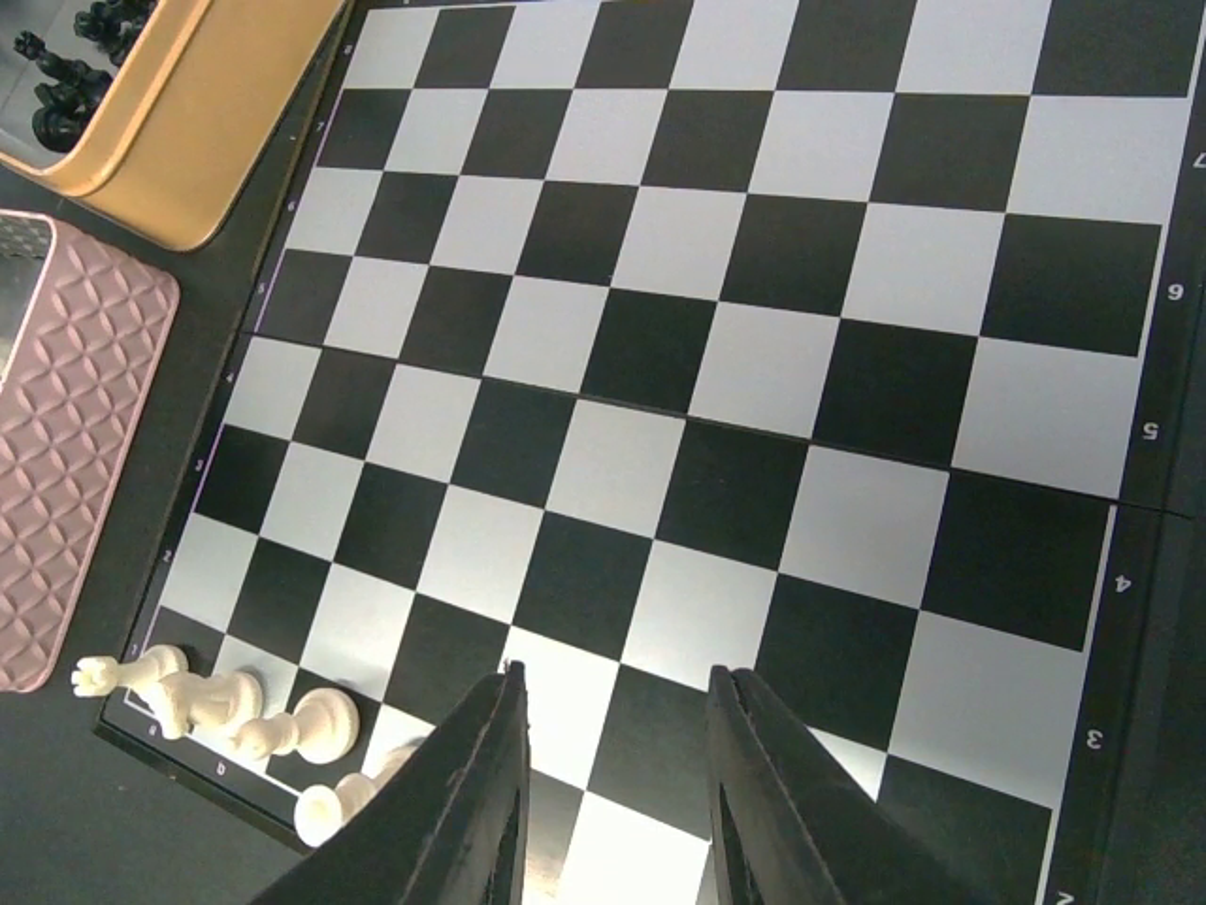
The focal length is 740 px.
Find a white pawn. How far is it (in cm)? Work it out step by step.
Location: (321, 730)
Edge pixels: (254, 759), (355, 709)
Size in pixels = sqrt((355 - 254)^2 + (759 - 709)^2) = 113 px
True size: about 2.9 cm
Distance = focal length * true size / size in pixels = 740 * 2.9 / 113 = 19.0 cm
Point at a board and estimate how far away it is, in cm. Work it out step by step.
Location: (684, 338)
Edge pixels: (198, 452), (1169, 452)
Size in pixels = 1169 - 198 = 971 px
True size: about 27.2 cm
Distance = focal length * true size / size in pixels = 740 * 27.2 / 971 = 20.7 cm
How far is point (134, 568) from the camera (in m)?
0.271
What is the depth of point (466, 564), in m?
0.202
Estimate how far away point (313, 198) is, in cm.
25.7
